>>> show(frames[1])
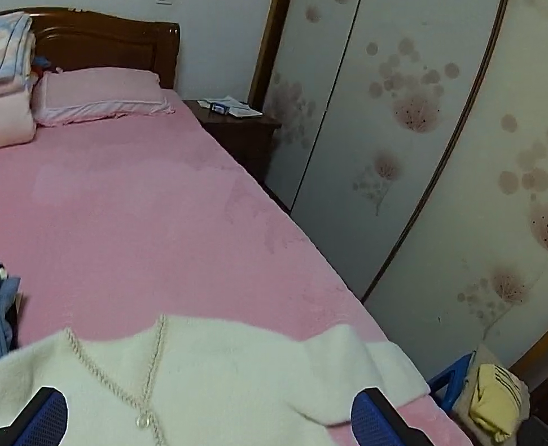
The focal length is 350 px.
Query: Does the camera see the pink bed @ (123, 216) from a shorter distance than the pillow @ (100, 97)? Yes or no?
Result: yes
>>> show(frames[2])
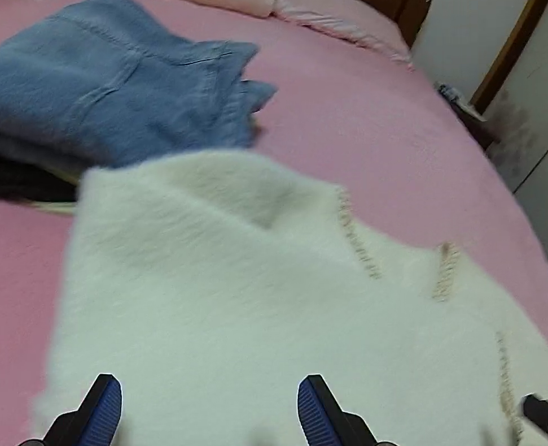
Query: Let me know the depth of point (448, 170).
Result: 0.604 m
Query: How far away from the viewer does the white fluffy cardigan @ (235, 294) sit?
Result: 0.205 m
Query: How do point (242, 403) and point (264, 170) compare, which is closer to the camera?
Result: point (242, 403)
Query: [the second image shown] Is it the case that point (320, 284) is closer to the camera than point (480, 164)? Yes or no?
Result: yes
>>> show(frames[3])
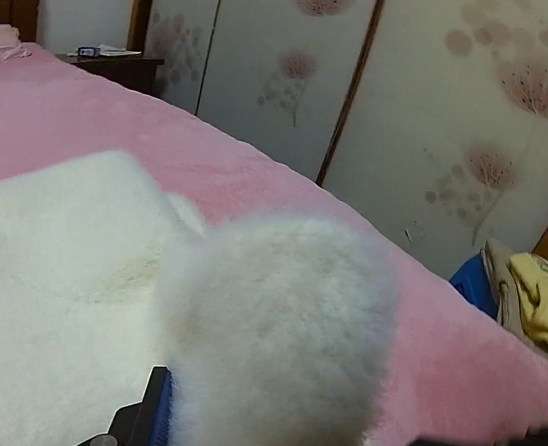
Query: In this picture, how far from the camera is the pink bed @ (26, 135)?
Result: 0.369 m
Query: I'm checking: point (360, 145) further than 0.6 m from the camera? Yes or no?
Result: yes
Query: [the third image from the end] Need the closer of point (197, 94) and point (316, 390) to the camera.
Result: point (316, 390)
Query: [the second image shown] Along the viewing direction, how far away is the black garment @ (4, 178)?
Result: 0.212 m
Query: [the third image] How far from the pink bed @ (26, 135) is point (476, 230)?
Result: 1.017 m
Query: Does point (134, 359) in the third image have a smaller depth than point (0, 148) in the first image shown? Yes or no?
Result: yes
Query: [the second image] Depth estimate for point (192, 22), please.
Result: 0.714 m
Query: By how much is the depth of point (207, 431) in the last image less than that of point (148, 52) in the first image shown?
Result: 1.480 m
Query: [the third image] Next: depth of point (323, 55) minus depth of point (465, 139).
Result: 0.214 m
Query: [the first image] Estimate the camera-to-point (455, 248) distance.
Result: 1.198 m
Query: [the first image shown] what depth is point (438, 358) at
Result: 1.261 m
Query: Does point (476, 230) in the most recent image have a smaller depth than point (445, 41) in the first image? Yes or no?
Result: yes
